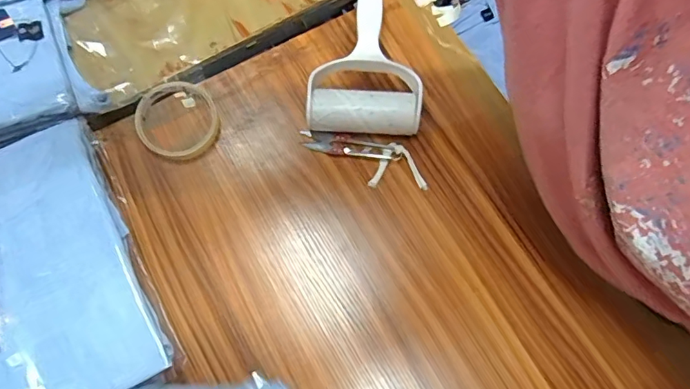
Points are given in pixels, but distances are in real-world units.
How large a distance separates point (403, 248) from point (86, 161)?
0.308 metres

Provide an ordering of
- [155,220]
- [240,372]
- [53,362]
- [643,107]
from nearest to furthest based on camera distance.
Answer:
[643,107] → [53,362] → [240,372] → [155,220]

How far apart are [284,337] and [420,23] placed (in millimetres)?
369

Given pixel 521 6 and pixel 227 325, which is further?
pixel 227 325

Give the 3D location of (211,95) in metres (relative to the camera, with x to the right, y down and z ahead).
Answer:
(-0.143, -0.107, 0.537)

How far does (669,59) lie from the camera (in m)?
0.234

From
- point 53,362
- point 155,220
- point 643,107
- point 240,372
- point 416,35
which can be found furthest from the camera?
point 416,35

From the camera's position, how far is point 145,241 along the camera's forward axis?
1.558 feet

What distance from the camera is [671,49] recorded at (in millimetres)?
232

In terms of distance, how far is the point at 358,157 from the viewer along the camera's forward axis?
51.1 centimetres

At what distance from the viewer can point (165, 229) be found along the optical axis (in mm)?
482

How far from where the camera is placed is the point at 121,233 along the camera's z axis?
1.435 ft

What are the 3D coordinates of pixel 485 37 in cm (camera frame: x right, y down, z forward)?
(27.8, -31.1, 100.1)

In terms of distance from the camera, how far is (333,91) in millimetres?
499

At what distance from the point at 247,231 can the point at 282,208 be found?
4.1cm

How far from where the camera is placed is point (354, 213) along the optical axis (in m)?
0.497

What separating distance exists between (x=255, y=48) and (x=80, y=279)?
303mm

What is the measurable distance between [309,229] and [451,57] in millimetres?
246

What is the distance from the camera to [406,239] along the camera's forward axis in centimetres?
50.0

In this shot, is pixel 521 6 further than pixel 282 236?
No

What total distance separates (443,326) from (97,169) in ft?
1.152

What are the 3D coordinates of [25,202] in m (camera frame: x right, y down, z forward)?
(-0.279, 0.007, 0.434)

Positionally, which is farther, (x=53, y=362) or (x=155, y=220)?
(x=155, y=220)
